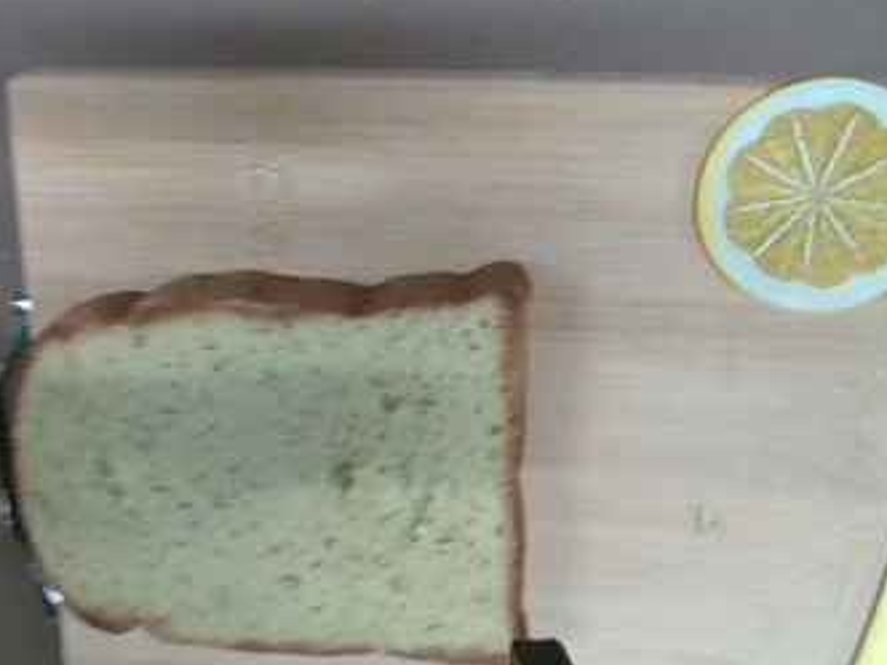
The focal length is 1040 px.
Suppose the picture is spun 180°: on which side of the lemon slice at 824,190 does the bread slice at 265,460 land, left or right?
right

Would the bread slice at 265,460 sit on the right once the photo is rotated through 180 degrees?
yes

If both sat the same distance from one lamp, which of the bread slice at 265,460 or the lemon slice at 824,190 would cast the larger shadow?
the bread slice

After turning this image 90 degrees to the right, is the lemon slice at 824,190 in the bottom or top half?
bottom

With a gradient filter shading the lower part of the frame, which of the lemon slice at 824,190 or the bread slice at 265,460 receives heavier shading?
the bread slice

